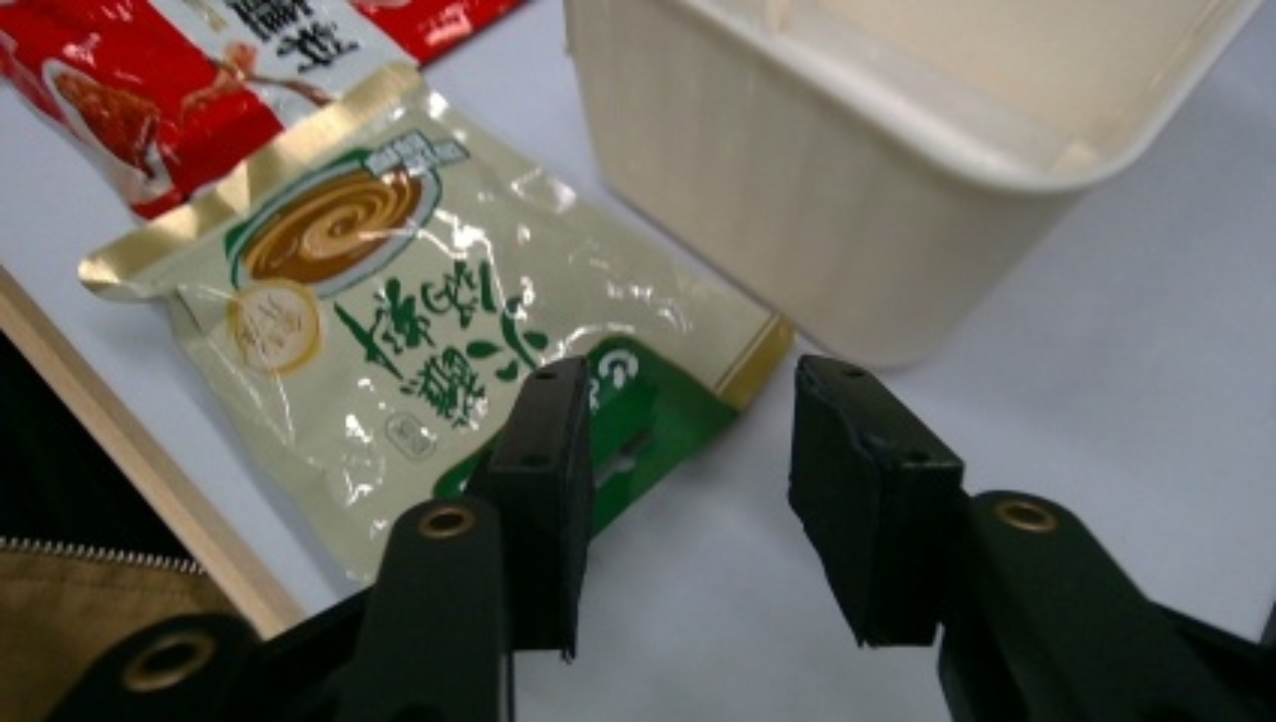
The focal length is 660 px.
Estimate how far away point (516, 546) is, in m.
0.073
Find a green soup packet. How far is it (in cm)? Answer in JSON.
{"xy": [386, 269], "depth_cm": 19.8}
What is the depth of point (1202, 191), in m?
0.230
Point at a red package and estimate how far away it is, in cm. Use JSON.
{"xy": [170, 82], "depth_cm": 24.0}
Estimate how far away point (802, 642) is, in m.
0.162
